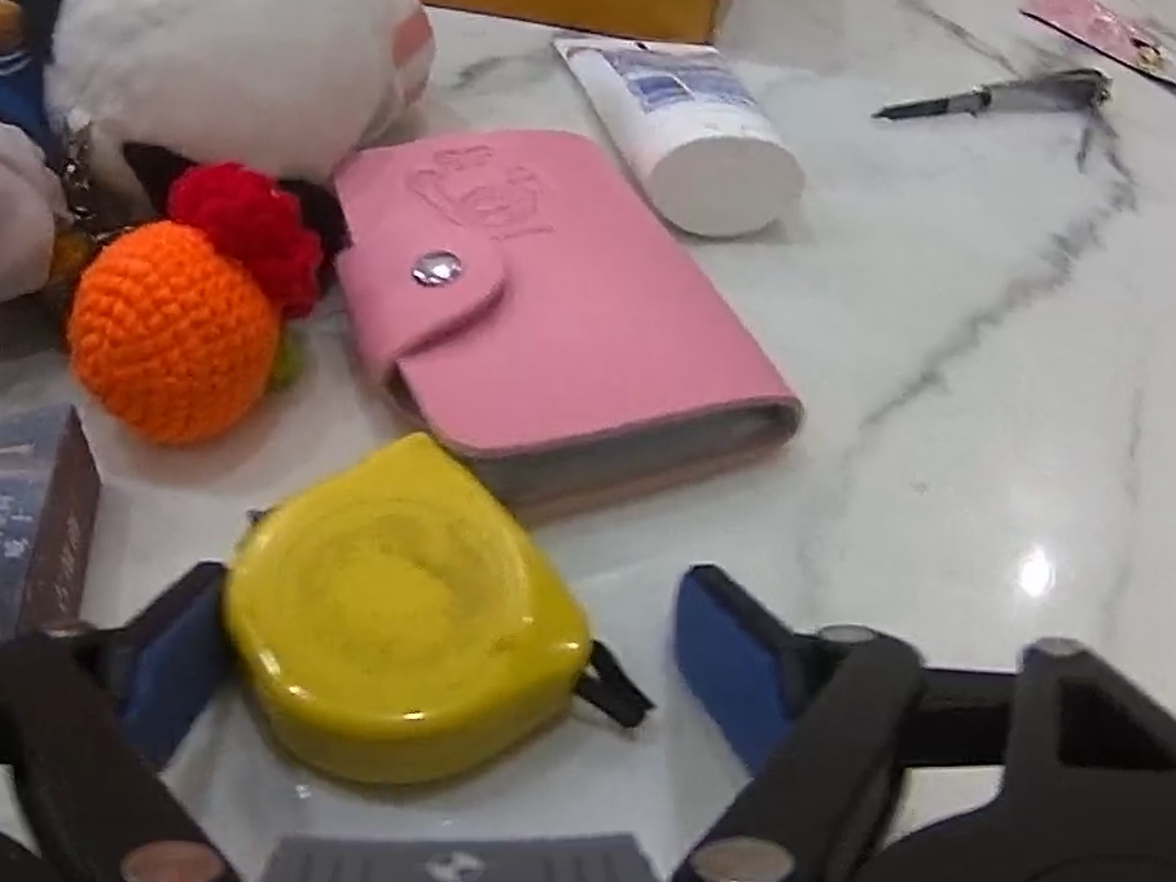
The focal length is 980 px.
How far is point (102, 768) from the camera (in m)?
0.069
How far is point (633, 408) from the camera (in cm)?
17.1
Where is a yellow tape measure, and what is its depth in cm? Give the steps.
Location: (404, 623)
Endpoints: (255, 702), (540, 550)
Size in the image = sqrt((540 - 255)**2 + (702 - 550)**2) = 323 px
Actual size ~ 4.4 cm
Depth = focal length * actual size / size in the image = 980 * 4.4 / 323 = 13.3 cm
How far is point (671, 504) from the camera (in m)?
0.181
